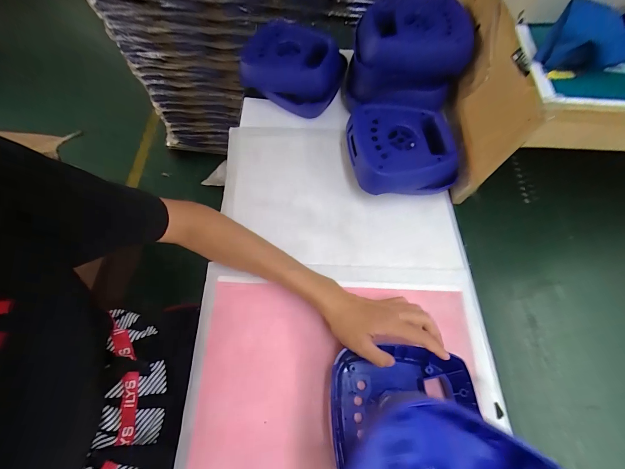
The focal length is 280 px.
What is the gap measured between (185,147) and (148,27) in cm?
59.6

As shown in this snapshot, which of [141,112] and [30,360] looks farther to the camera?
[141,112]

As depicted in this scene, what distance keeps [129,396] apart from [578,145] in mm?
698

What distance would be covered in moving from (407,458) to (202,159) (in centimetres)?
143.6

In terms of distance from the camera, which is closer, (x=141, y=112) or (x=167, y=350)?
(x=167, y=350)

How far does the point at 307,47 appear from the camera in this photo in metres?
0.565

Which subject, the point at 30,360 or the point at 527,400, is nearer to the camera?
the point at 30,360

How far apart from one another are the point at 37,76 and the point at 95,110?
0.276 meters

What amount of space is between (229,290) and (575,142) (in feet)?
1.638

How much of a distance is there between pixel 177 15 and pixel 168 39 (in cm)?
7.8

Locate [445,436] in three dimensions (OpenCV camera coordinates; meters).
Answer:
(0.108, 0.163, 0.225)

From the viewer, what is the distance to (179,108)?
111.3 centimetres

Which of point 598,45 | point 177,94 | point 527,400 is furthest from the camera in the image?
point 177,94

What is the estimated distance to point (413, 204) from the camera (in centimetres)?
46.3

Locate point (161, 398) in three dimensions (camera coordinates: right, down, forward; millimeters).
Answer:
(-223, 243, 412)

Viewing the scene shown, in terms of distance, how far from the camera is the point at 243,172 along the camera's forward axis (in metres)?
0.494

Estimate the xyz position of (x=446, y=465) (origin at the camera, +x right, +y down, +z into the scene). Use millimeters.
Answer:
(107, 185, 223)

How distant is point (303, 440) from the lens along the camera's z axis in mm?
340

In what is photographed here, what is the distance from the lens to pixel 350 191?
463 millimetres

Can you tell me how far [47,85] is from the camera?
1.257 meters

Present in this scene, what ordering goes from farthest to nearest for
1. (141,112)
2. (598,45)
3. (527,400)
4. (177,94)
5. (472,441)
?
(141,112) → (177,94) → (527,400) → (598,45) → (472,441)

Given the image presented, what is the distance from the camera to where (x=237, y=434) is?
341mm

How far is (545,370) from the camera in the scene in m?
0.406
